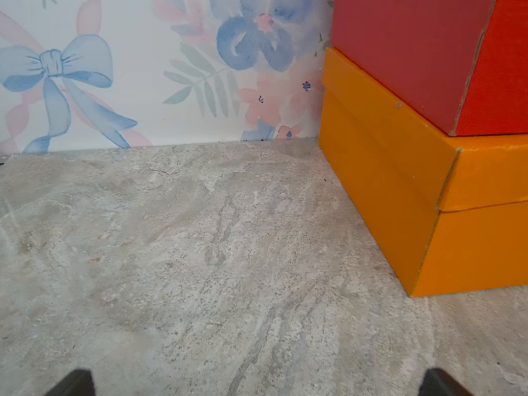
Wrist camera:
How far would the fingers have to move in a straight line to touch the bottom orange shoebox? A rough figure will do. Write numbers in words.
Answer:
Twenty centimetres.
